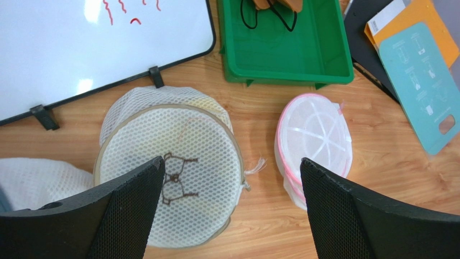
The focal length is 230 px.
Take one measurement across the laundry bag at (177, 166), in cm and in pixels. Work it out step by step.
True span ≈ 21.4 cm
Edge pixels: (119, 99), (228, 225)
Apparent span = √((228 - 119)² + (225 - 99)²) = 167 px
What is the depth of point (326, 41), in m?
0.474
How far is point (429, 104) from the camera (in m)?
0.584
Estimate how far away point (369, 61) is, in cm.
52.7
